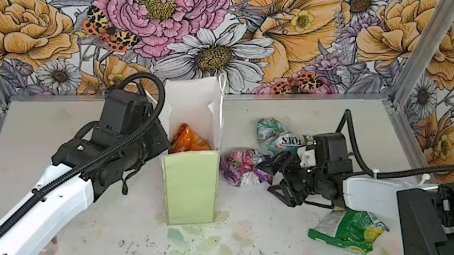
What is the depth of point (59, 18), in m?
1.071
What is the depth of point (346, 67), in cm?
120.4
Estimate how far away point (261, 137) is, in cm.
110.3
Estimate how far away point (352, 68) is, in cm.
120.7
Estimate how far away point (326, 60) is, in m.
1.182
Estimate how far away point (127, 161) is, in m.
0.683
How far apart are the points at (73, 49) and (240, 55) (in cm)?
46.0
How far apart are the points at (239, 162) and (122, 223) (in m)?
0.314
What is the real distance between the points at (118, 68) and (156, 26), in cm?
18.9
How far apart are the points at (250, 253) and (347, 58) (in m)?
0.623
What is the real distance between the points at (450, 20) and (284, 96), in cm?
46.3
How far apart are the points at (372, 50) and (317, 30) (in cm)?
18.5
